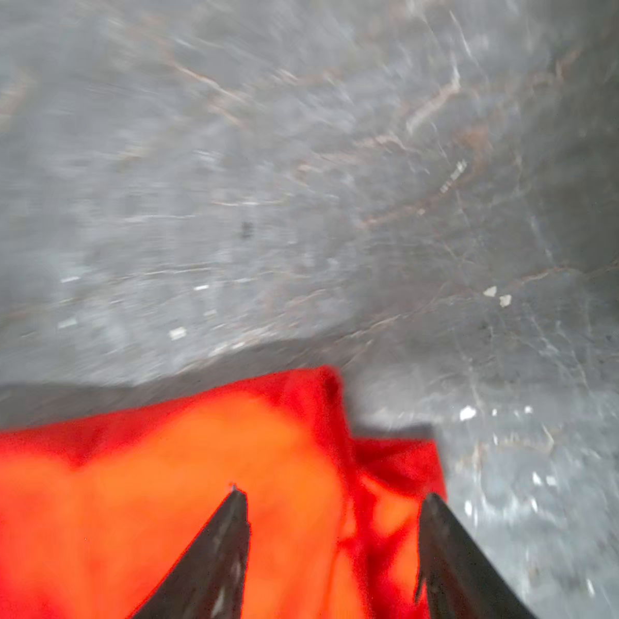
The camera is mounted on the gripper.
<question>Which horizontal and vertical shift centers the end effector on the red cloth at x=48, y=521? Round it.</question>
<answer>Left: 5 in; down: 3 in.</answer>
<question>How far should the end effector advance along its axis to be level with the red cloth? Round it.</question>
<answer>2 in.</answer>
